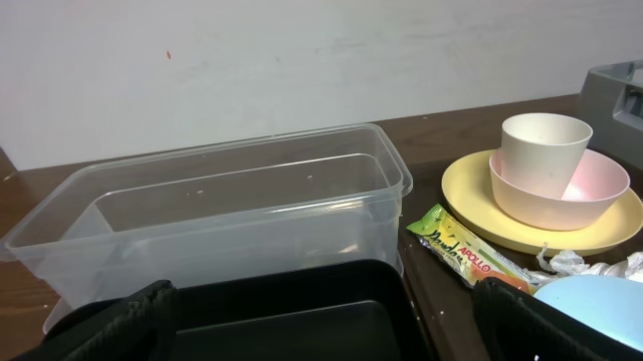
The gripper-frame move from the fingertips to the light blue bowl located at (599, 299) is 18.6 centimetres to the right, 9.5 centimetres down and 9.0 centimetres forward.
Seen from the wrist camera, the snack wrapper located at (465, 252) is offset from the fingertips by 13.1 centimetres to the right.
The forward offset of the snack wrapper located at (465, 252) from the gripper's fingertips along the gripper's pointing direction is 17.0 centimetres.
